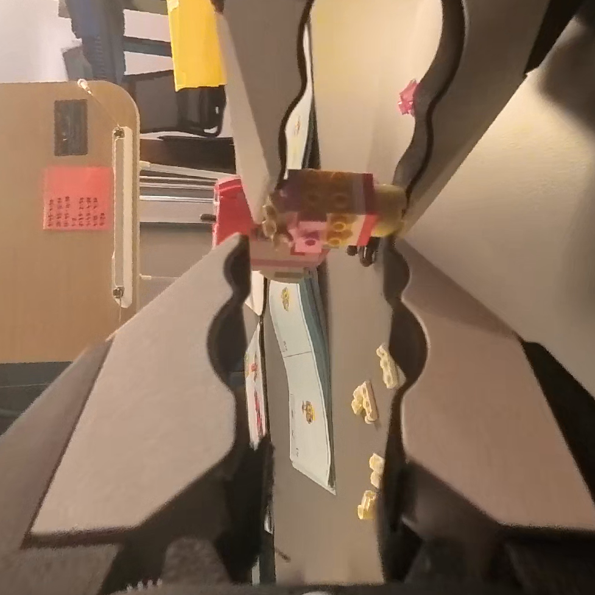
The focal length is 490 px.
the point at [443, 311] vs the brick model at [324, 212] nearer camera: the point at [443, 311]
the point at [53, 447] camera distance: 0.075 m
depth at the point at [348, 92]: 0.316 m
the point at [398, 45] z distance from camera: 0.246 m
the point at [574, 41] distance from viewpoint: 0.136 m
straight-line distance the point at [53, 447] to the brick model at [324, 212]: 0.091 m
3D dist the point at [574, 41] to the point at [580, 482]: 0.129 m
